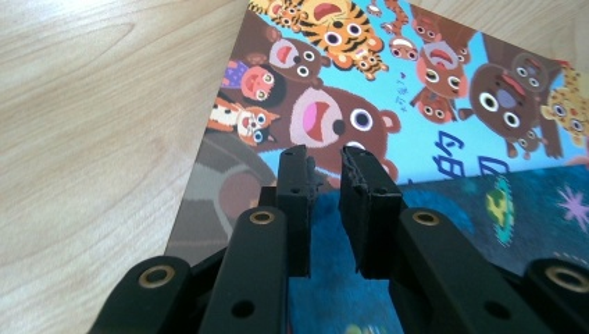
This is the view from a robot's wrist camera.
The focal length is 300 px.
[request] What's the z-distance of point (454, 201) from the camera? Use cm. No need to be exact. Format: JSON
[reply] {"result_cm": 13}
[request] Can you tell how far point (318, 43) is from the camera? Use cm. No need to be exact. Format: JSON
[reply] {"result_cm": 15}
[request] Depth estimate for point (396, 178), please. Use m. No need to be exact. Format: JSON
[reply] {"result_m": 0.13}
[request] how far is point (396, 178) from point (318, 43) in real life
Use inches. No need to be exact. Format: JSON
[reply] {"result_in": 3}
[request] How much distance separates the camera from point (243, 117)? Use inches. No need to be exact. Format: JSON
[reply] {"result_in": 5}
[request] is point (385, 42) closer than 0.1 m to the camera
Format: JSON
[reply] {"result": false}
